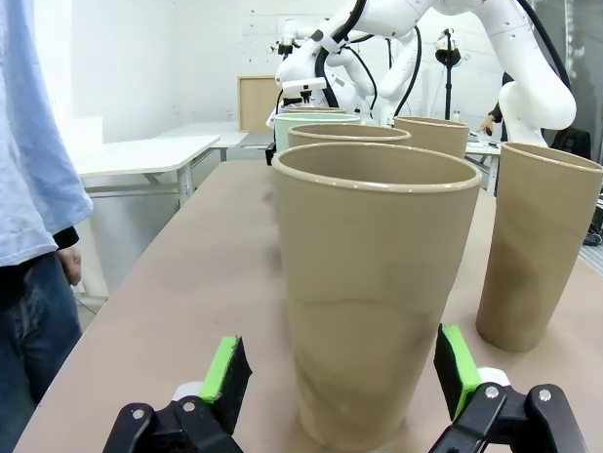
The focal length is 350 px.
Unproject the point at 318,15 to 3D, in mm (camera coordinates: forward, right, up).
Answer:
(2979, 158, 2030)

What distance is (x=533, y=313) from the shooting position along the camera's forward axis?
8.81 inches

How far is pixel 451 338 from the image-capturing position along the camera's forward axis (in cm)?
11.0

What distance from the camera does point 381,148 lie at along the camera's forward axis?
0.18 meters

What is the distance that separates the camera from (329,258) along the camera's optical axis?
118 mm

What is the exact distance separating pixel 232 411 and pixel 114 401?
0.15 m

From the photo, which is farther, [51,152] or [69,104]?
[69,104]

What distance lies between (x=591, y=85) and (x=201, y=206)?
351.8 centimetres

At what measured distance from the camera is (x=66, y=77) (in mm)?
1352

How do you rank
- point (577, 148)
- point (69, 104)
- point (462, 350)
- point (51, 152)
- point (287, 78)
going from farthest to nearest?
point (577, 148) > point (69, 104) > point (287, 78) > point (51, 152) > point (462, 350)

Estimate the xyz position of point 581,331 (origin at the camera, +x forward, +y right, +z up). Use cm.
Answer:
(25.4, 27.1, -10.0)

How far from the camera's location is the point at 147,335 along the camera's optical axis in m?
0.27

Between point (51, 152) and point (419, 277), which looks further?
point (51, 152)

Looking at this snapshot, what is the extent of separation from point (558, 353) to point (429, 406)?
0.14 m

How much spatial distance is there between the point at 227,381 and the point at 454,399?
0.241 feet

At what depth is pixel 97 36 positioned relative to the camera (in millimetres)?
1557

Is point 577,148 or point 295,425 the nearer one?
point 295,425

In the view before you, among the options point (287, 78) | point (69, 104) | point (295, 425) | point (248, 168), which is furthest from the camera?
point (69, 104)

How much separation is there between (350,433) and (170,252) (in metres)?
0.33

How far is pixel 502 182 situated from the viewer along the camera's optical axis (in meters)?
0.22

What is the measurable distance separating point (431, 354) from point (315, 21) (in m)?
3.45

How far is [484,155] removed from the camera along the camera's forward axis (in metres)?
1.83

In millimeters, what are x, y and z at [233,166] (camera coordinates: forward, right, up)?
(846, -166, 147)
